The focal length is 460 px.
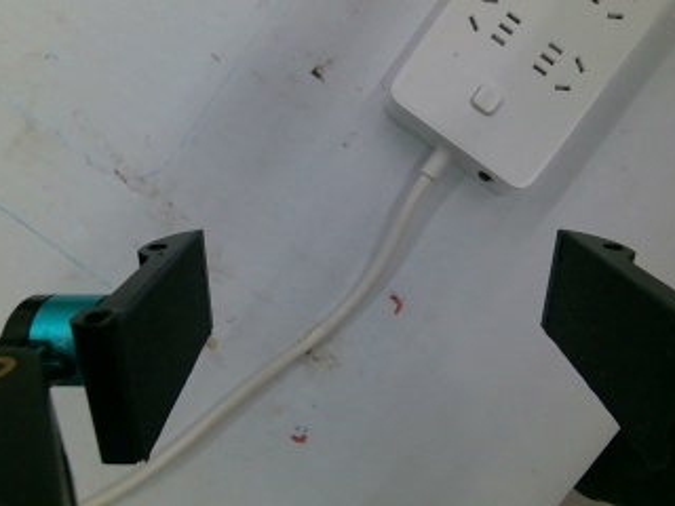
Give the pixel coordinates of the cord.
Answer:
(355, 306)

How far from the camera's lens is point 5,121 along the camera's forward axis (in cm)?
26.1

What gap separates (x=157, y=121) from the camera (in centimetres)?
25.9

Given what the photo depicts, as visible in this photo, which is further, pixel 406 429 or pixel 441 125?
pixel 406 429

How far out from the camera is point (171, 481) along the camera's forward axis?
267mm

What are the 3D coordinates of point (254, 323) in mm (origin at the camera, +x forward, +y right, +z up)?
(262, -48, -40)

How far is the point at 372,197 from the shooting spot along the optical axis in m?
0.26

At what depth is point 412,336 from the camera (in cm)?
25.9

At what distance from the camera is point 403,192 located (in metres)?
0.26

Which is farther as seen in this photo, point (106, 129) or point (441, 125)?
point (106, 129)

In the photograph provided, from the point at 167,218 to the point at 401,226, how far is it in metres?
0.13

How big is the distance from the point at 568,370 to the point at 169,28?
296 millimetres

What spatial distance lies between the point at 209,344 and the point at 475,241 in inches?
6.38

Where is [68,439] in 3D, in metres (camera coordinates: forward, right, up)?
(0.269, -0.159, -0.111)

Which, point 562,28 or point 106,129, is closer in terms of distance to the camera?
point 562,28

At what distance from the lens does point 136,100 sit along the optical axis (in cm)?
25.9

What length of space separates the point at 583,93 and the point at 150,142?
23.0cm

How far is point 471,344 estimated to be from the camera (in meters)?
0.26
